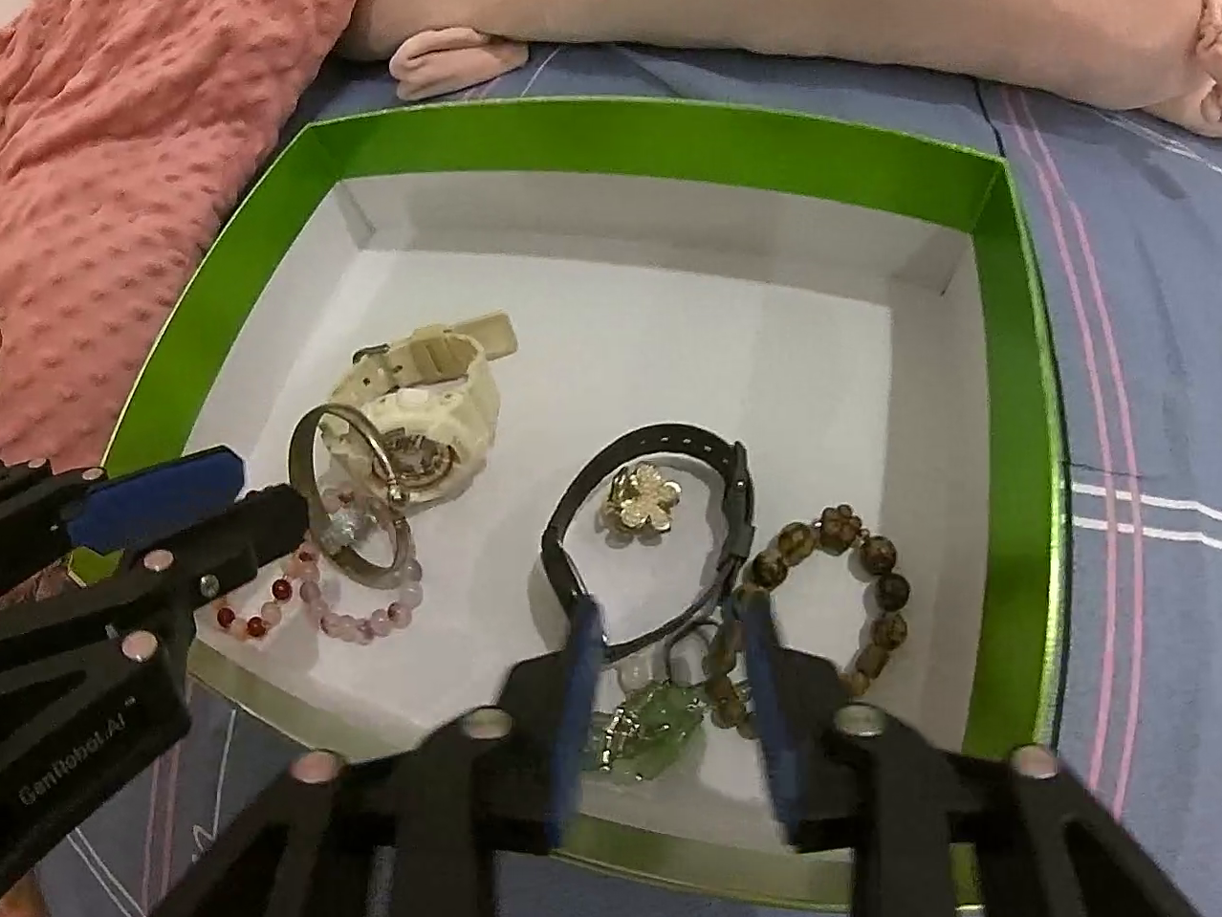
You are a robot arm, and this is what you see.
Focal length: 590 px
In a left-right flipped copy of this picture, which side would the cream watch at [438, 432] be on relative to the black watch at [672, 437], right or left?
Right
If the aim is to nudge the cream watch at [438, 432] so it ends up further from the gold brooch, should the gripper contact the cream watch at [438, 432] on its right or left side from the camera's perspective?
Right
